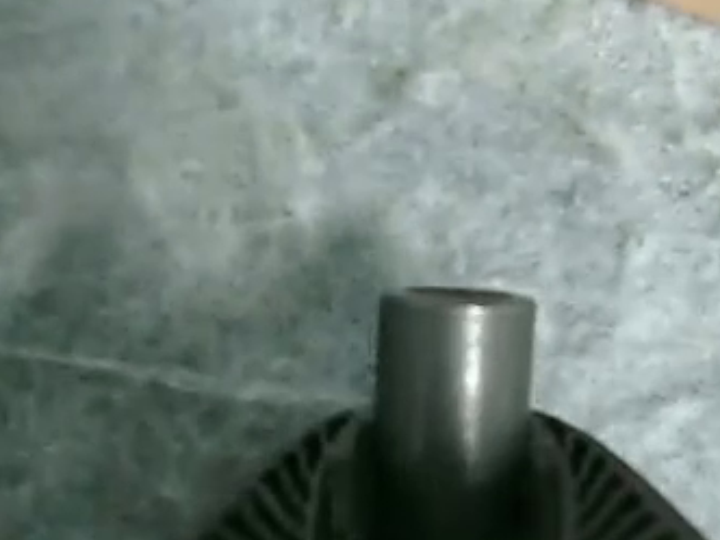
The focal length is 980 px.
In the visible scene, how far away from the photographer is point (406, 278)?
15.5cm

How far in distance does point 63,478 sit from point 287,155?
0.058 meters

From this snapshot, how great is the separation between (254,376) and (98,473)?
0.025 metres

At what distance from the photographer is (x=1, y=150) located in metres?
0.161

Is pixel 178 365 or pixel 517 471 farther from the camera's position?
pixel 178 365

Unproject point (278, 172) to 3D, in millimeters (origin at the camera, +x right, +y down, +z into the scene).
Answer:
(-13, -16, 160)

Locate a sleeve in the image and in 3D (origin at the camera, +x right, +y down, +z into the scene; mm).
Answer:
(458, 361), at (11, 11, 114)

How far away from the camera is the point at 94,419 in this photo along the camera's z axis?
14.8cm

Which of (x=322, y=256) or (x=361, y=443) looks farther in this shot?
(x=322, y=256)

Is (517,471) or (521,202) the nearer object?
(517,471)

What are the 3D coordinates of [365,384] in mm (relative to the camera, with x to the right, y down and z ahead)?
(1, 17, 150)

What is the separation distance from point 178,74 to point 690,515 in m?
0.107

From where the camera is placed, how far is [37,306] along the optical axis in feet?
0.502

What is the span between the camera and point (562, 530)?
104mm

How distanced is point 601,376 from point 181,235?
69 millimetres

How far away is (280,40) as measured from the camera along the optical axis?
0.168 m

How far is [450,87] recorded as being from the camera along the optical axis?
165mm

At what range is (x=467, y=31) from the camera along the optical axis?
169mm
